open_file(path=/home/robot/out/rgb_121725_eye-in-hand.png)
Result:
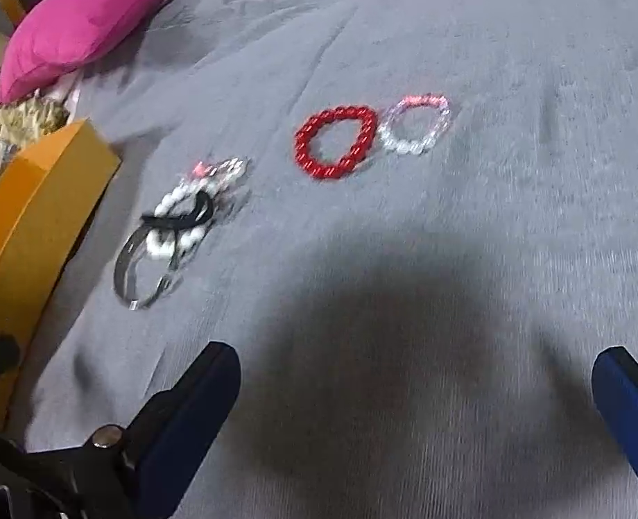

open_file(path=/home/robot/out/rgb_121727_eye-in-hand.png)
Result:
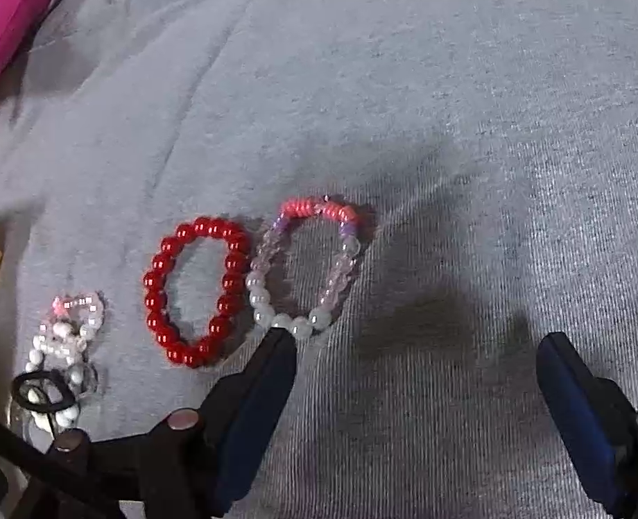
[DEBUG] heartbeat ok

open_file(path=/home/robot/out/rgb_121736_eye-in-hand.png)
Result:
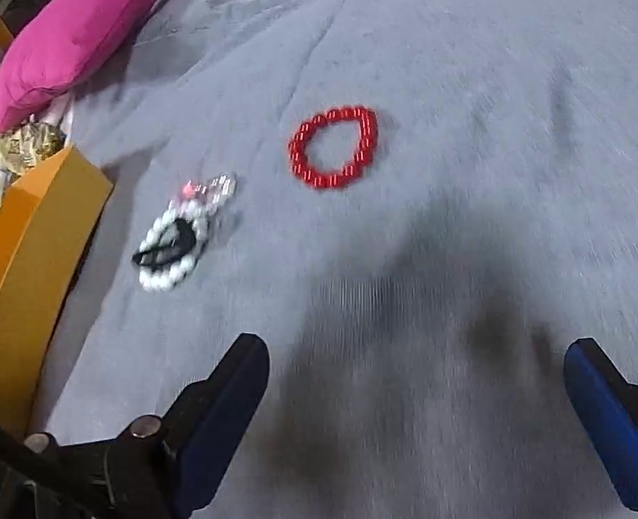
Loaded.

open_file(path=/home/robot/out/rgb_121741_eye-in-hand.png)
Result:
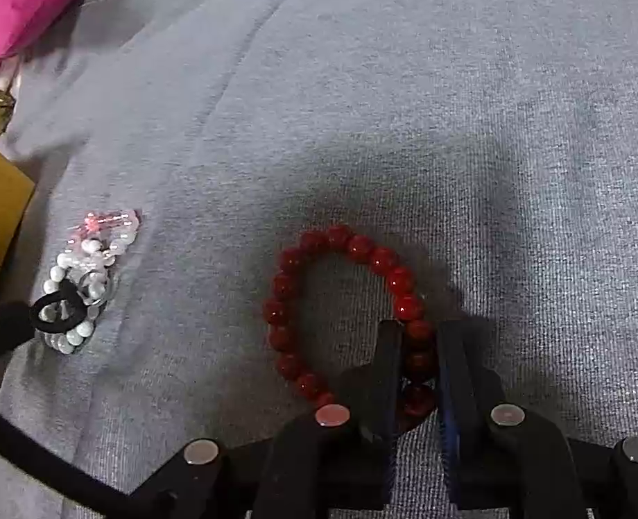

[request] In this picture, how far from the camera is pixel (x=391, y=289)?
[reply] Approximately 5.1 inches
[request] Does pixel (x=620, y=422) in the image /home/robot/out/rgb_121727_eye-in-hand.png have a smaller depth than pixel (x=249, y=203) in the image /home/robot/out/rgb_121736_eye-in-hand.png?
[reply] Yes
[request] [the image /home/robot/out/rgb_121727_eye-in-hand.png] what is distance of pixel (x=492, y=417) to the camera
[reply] Approximately 4.8 inches
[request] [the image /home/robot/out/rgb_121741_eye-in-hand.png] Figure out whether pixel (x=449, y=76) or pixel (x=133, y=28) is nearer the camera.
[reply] Pixel (x=449, y=76)
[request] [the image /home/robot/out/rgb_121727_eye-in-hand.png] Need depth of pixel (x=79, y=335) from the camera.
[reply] Approximately 8.0 inches
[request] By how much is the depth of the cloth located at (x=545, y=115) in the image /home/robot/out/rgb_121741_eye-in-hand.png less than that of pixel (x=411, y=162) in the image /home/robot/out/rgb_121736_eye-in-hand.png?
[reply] 2.5 inches
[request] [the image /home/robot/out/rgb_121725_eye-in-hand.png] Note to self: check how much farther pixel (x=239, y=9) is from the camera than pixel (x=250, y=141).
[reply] Approximately 8.6 inches
